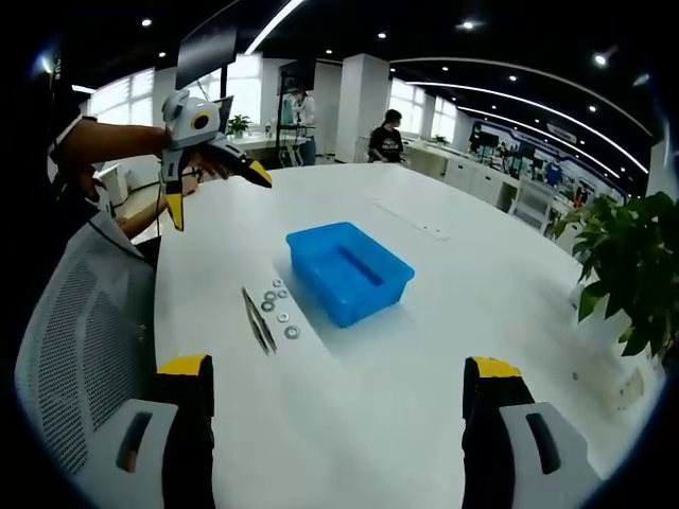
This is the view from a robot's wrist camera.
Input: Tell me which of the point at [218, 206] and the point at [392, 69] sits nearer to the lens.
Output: The point at [218, 206] is closer to the camera.
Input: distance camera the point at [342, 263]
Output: I'd say 379 mm.
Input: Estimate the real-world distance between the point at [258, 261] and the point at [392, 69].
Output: ~5565 mm
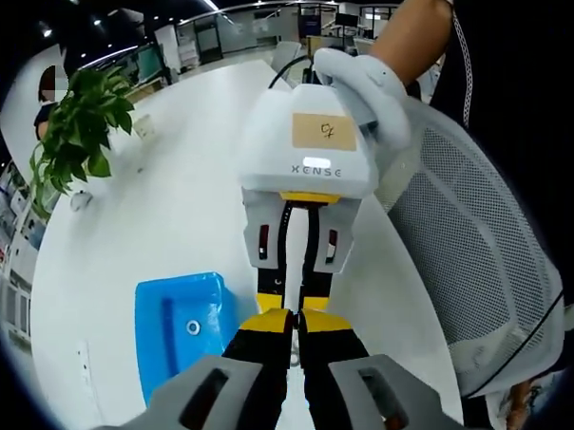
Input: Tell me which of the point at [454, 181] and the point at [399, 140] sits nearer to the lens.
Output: The point at [399, 140] is closer to the camera.
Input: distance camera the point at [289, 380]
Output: I'd say 162 mm.
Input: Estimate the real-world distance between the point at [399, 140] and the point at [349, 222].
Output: ~78 mm
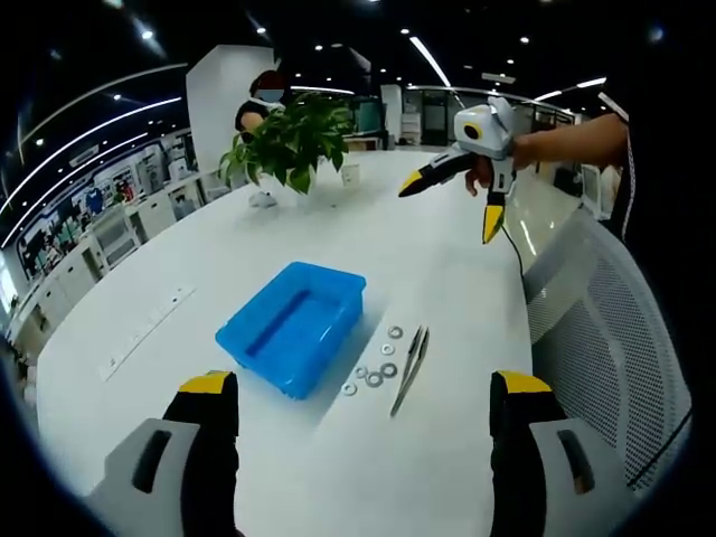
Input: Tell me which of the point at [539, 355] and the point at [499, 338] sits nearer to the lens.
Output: The point at [499, 338] is closer to the camera.
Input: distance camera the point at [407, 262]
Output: I'd say 411 mm.
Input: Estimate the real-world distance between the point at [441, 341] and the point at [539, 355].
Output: ~226 mm
